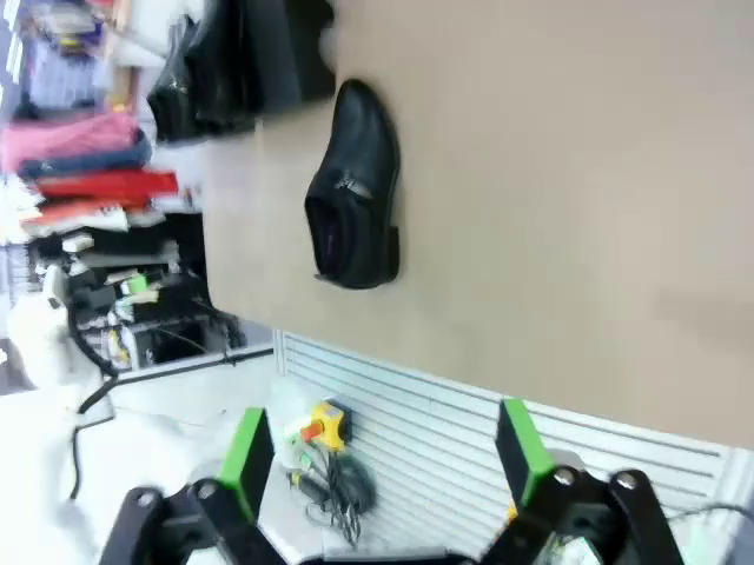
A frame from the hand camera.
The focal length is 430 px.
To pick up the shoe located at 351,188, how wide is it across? 101 mm.
